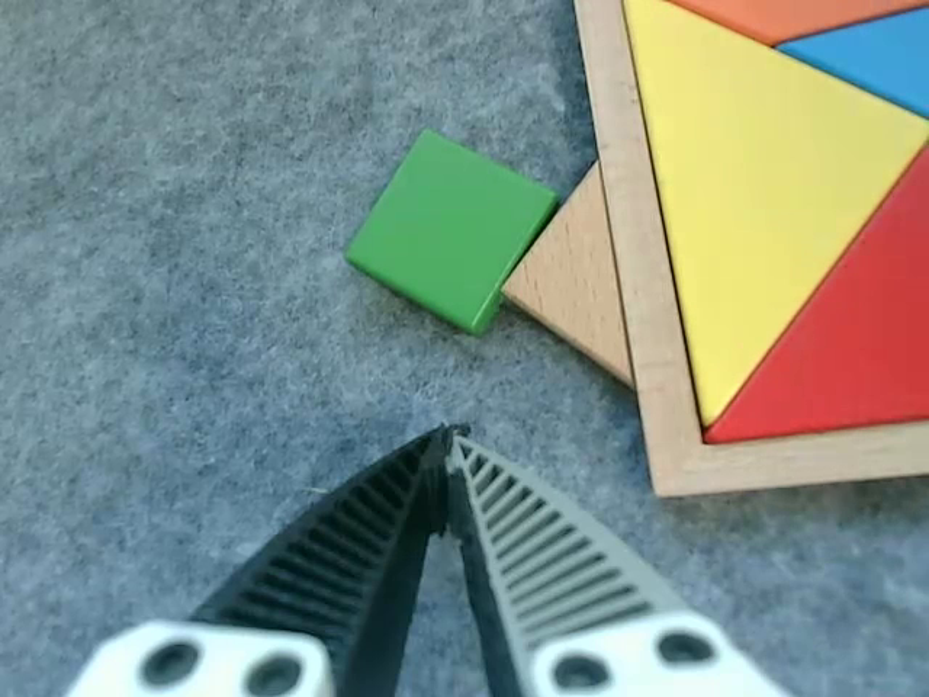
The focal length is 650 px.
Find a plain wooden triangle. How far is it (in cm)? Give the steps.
Position in the image: (576, 276)
Endpoints: (504, 291), (616, 274)
Span in pixels = √((616 - 504)² + (291 - 274)²) = 113 px
True span ≈ 2.4 cm
Distance = focal length · true span / span in pixels = 650 · 2.4 / 113 = 13.8 cm
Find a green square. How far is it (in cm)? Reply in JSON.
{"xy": [453, 230], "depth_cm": 14.5}
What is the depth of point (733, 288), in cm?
12.7
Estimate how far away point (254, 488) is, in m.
0.16
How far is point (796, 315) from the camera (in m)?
0.12
